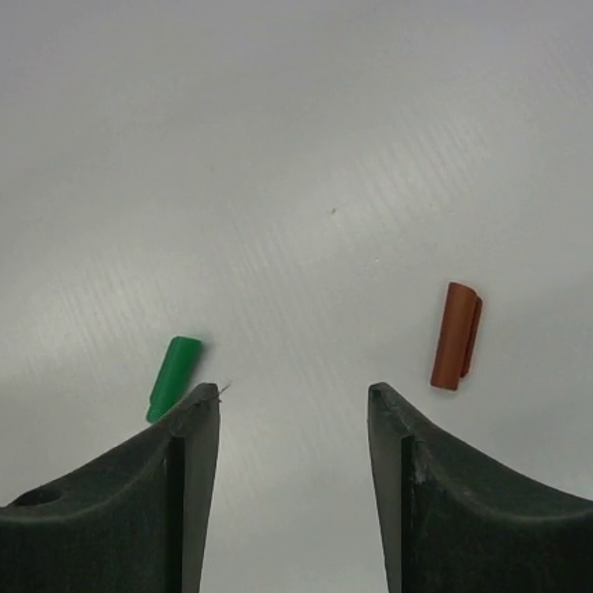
How wide must the gripper open to fit around the brown-red-capped pen seen at 464,304?
=> ~1.3 cm.
How long do you think the brown-red-capped pen seen at 464,304 is?
=> ~4.1 cm.
Could you estimate how far the brown-red-capped pen seen at 464,304 is from the camera?
=> ~21.1 cm.
